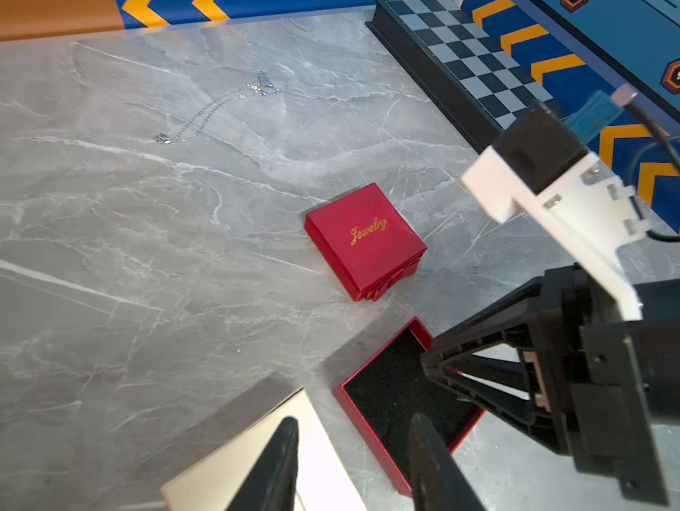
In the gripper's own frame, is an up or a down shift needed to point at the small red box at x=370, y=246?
Down
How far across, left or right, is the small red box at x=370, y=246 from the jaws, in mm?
Right 13 mm
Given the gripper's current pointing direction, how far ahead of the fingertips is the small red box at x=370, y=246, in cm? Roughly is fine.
Approx. 19 cm
